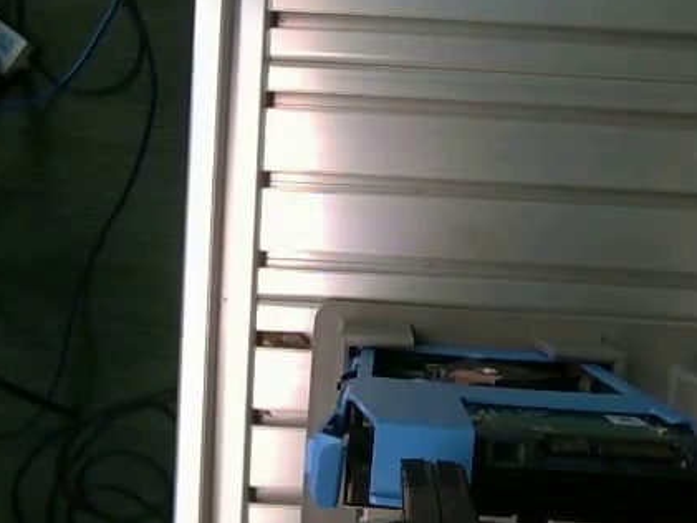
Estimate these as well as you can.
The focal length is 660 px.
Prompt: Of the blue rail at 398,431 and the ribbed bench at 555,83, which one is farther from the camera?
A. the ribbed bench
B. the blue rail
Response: A.

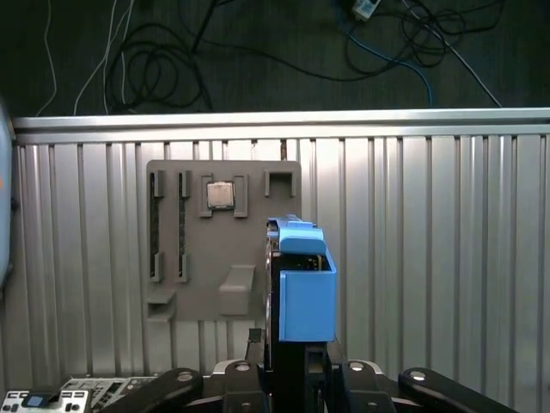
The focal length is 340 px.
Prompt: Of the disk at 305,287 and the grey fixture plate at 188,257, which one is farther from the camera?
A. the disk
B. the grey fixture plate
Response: B.

